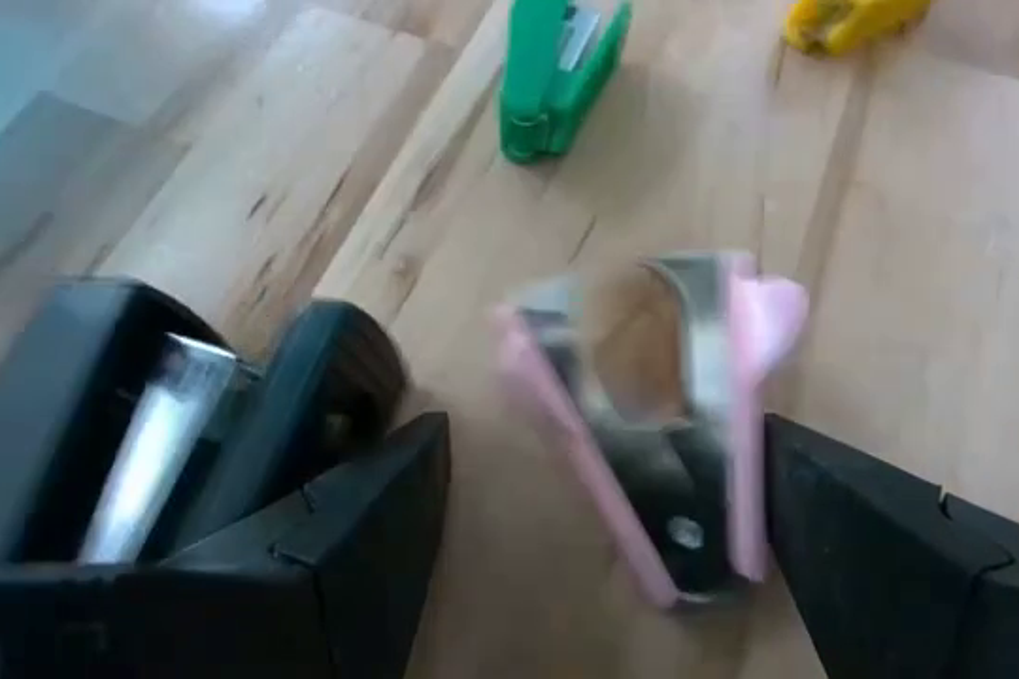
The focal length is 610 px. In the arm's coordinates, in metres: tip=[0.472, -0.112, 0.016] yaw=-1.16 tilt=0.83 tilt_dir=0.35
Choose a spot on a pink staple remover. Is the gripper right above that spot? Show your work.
Pink staple remover: pixel (663, 432)
Spot straight below the gripper: (598, 451)
Offset right in the image ≈ 0.009 m
Offset up in the image ≈ 0.000 m
Image right, in the arm's axes = (cos(yaw), sin(yaw)) = (cos(-1.16), sin(-1.16)) = (0.399, -0.917)
Image up, in the arm's axes = (-sin(yaw), cos(yaw)) = (0.917, 0.399)
Move = offset right × image right + offset up × image up = 0.009 × (0.399, -0.917) + 0.000 × (0.917, 0.399) = (0.004, -0.008) m
New position = tip + move = (0.472, -0.112) + (0.004, -0.008) = (0.476, -0.120) m
Distance to move = √(0.004² + (-0.008)²) = 0.009 m
Lined up (within 0.02 m)? 0.009 < 0.02, so yes
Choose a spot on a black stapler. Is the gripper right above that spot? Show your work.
Black stapler: pixel (159, 425)
Spot straight below the gripper: (598, 451)
Offset right in the image ≈ -0.066 m
Offset up in the image ≈ -0.004 m
Image right, in the arm's axes = (cos(yaw), sin(yaw)) = (cos(-1.16), sin(-1.16)) = (0.399, -0.917)
Image up, in the arm's axes = (-sin(yaw), cos(yaw)) = (0.917, 0.399)
Move = offset right × image right + offset up × image up = -0.066 × (0.399, -0.917) + (-0.004) × (0.917, 0.399) = (-0.030, 0.059) m
New position = tip + move = (0.472, -0.112) + (-0.030, 0.059) = (0.442, -0.053) m
Distance to move = √((-0.030)² + 0.059²) = 0.066 m
Lined up (within 0.02 m)? 0.066 ≥ 0.02, so no
